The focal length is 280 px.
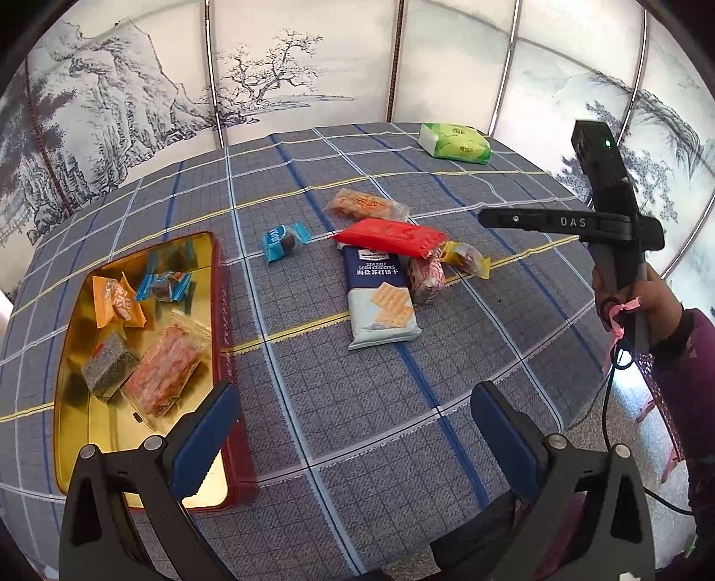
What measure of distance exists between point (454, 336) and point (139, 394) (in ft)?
0.913

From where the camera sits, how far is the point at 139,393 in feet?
0.533

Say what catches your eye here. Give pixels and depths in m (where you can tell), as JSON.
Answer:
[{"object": "clear-wrapped orange biscuit", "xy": [363, 206]}, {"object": "red packet", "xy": [389, 237], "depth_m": 0.265}, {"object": "gold tin", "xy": [67, 402]}, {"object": "blue candy", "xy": [281, 239], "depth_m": 0.267}, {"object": "green tissue pack", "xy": [456, 143], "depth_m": 0.451}]

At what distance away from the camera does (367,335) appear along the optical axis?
0.216m

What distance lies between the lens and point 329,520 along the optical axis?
5.66 inches

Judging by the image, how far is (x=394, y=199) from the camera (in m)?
0.366

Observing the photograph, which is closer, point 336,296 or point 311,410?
point 311,410

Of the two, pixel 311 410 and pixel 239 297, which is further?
pixel 239 297

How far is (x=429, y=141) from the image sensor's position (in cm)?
47.4

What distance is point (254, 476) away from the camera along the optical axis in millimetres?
154

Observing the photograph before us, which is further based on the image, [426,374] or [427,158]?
[427,158]

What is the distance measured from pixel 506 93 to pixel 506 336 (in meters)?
1.063

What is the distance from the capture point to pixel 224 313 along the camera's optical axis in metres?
0.208

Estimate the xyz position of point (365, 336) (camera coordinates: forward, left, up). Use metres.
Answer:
(0.216, -0.008, -0.025)

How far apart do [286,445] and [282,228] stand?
208mm

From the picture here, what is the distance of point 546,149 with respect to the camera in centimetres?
75.3

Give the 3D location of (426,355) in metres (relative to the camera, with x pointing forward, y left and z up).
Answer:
(0.224, -0.059, -0.044)

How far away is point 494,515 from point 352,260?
10.23 inches
